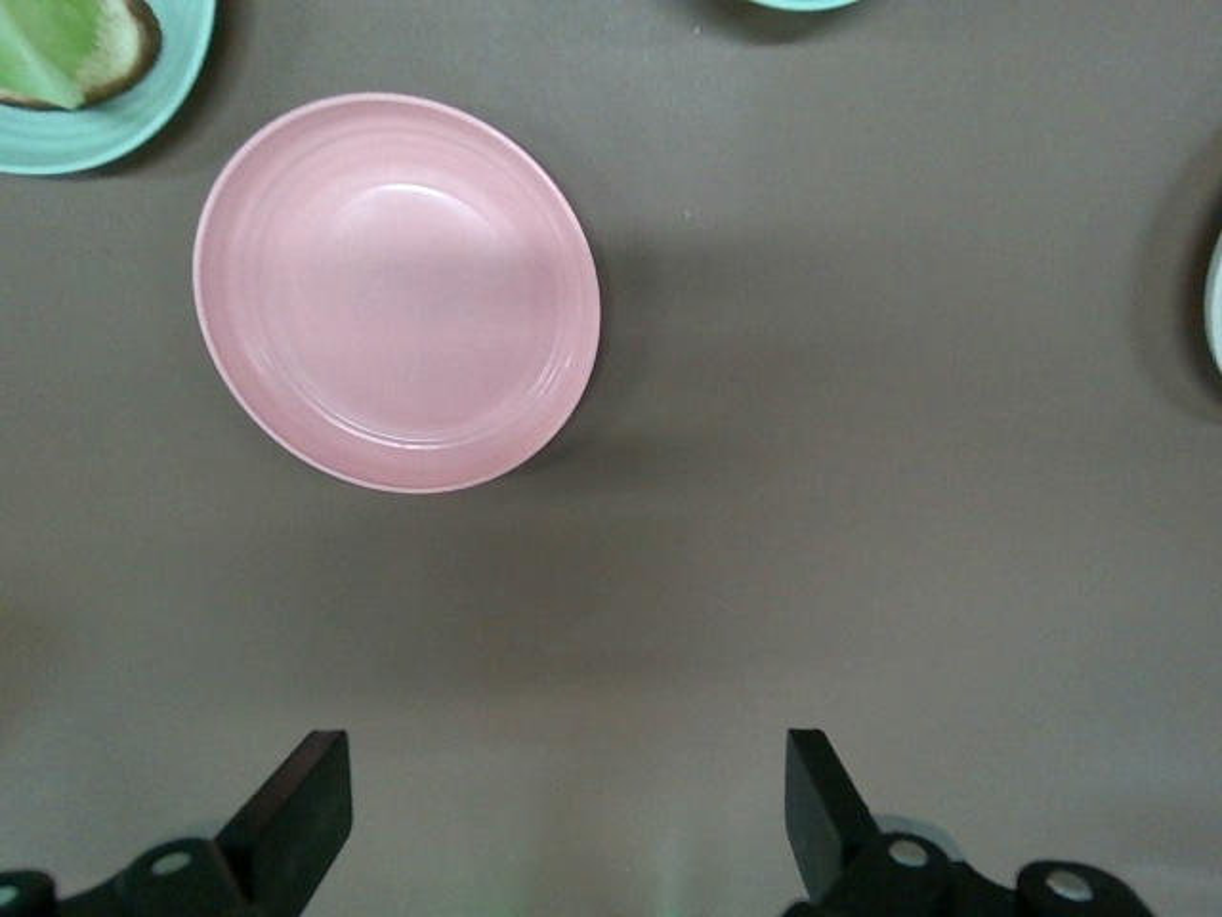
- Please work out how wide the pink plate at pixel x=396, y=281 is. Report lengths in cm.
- roughly 19.7 cm
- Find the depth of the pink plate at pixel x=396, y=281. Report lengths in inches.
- roughly 15.1 in
